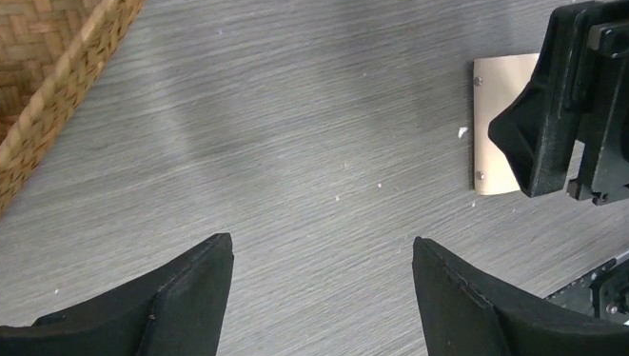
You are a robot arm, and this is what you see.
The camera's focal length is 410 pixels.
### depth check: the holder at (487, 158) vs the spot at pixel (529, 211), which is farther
spot at pixel (529, 211)

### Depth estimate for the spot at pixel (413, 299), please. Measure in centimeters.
32.8

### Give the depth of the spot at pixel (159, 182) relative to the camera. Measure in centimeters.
23.8

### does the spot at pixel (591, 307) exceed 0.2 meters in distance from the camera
yes

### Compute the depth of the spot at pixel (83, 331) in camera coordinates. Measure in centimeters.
6.3

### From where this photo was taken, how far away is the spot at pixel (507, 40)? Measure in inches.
12.7

